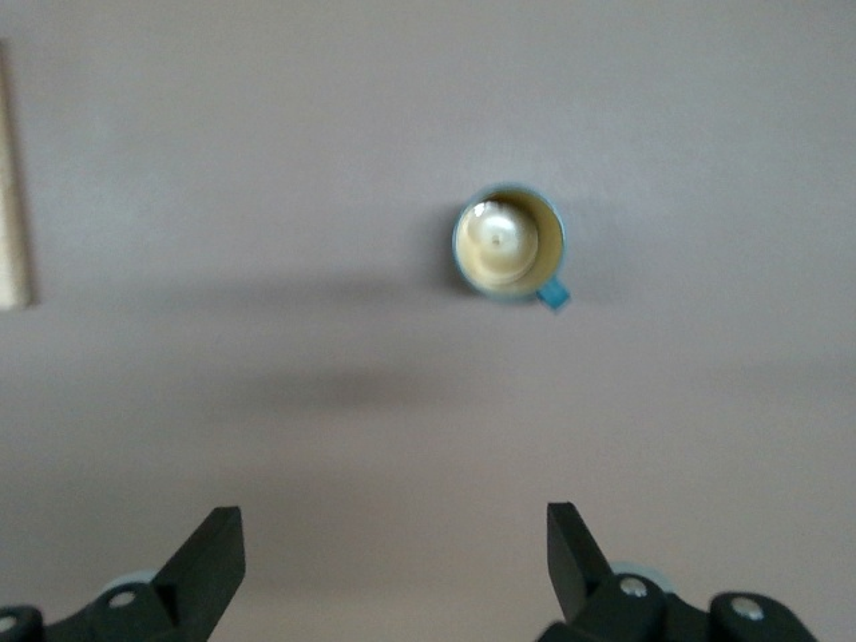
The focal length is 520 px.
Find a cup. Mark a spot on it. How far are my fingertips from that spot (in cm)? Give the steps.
Where the fingertips would meet: pixel (397, 511), depth ≈ 16.4 cm
Cup: pixel (510, 230), depth ≈ 46.1 cm
Ahead = object depth - fingertip depth = 46.1 - 16.4 = 29.7 cm
Right of the fingertips ≈ 8.1 cm
Down from the fingertips ≈ -14.2 cm
Distance = sqrt(ahead^2 + right^2 + down^2) = sqrt(29.7^2 + 8.1^2 + (-14.2)^2) = 33.9 cm
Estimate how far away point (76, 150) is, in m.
0.468
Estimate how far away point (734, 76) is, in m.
0.431
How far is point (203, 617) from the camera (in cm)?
12.4
